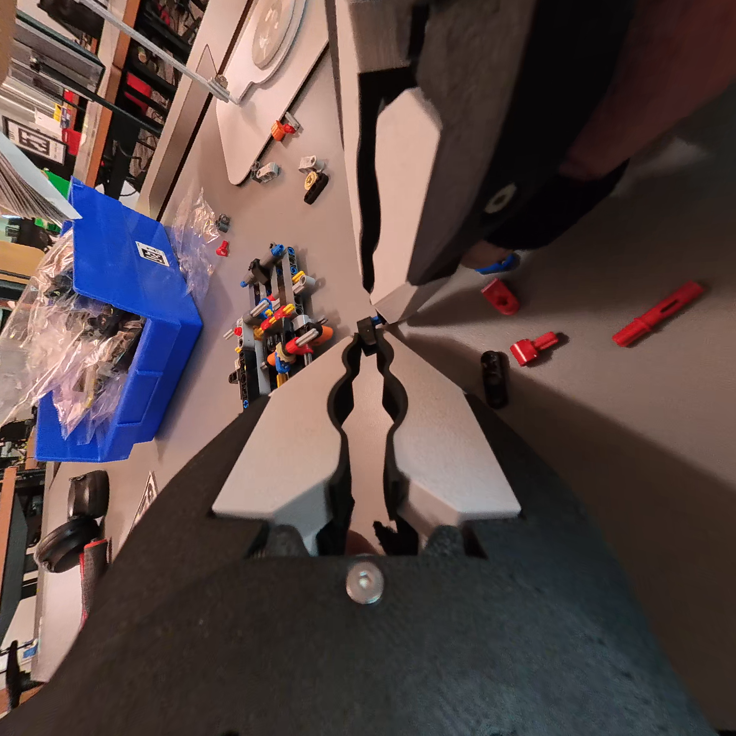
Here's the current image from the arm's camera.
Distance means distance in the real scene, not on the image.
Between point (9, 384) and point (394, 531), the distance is 15.4 inches.
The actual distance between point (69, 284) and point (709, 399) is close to 16.5 inches.
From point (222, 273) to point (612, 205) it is 12.2 inches.
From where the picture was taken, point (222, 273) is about 12.2 inches away.
